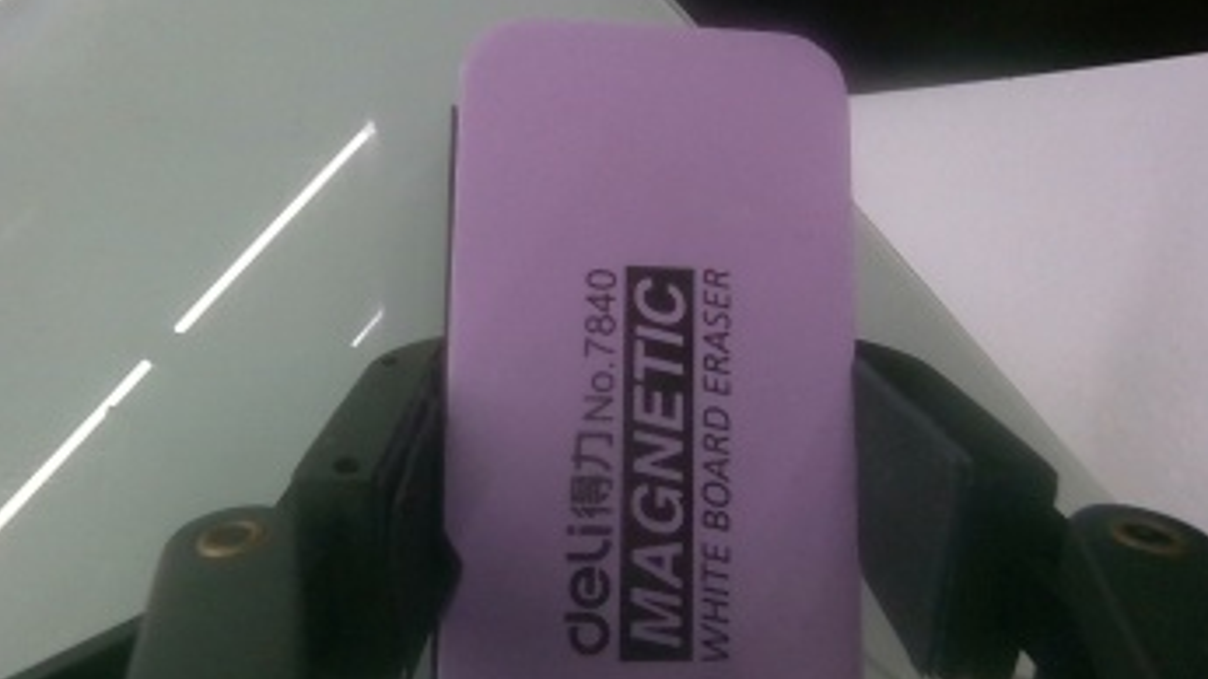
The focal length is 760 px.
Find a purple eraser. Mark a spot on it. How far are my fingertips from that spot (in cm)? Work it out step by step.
Where the fingertips would meet: at (632, 400), depth ≈ 11.4 cm
Purple eraser: at (653, 635), depth ≈ 7.8 cm
Ahead = object depth - fingertip depth = 7.8 - 11.4 = -3.6 cm
Right of the fingertips ≈ -0.1 cm
Down from the fingertips ≈ 2.2 cm
Distance = √(ahead² + right² + down²) = √((-3.6)² + (-0.1)² + 2.2²) = 4.2 cm
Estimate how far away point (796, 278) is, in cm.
8.5
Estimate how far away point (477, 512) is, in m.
0.079
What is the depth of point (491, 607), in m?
0.078
